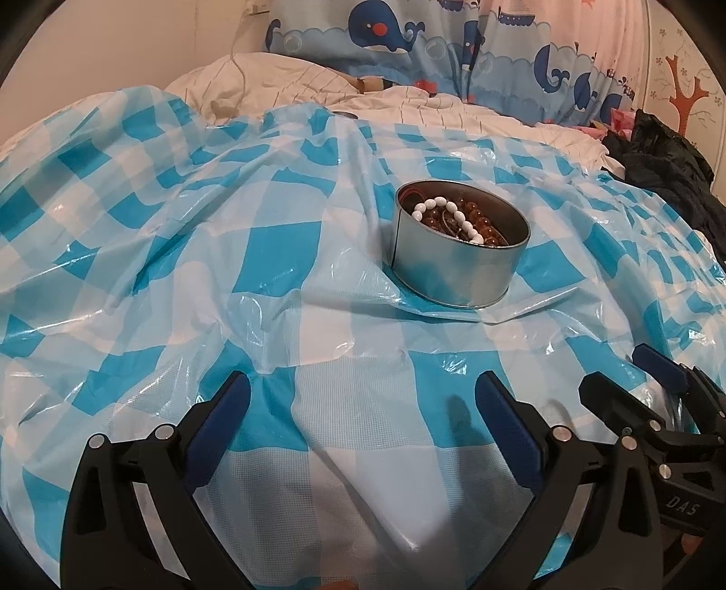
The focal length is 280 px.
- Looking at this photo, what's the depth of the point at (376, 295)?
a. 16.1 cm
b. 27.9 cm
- a. 16.1 cm
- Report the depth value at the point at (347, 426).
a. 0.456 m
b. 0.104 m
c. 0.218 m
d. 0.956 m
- b. 0.104 m
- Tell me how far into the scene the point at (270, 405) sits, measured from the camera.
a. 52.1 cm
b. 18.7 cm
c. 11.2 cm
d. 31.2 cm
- c. 11.2 cm
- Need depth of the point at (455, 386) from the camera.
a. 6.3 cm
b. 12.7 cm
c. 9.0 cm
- b. 12.7 cm
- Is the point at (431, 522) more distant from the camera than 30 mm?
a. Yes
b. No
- a. Yes
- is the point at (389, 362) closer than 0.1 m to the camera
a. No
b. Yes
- a. No
